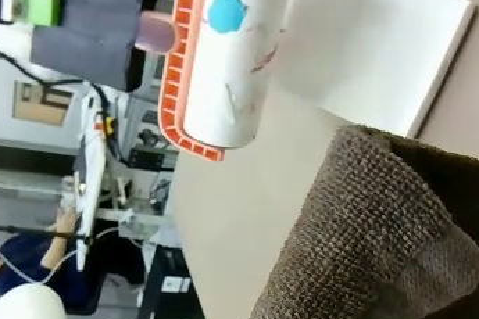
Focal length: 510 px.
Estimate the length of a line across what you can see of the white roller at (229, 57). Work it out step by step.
Real size ~ 4.2 cm
Endpoints: (195, 51), (269, 65)
Size in the image = sqrt((269 - 195)**2 + (65 - 51)**2) = 75 px
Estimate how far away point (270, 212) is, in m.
0.495
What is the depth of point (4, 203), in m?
4.818
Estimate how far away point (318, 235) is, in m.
0.115
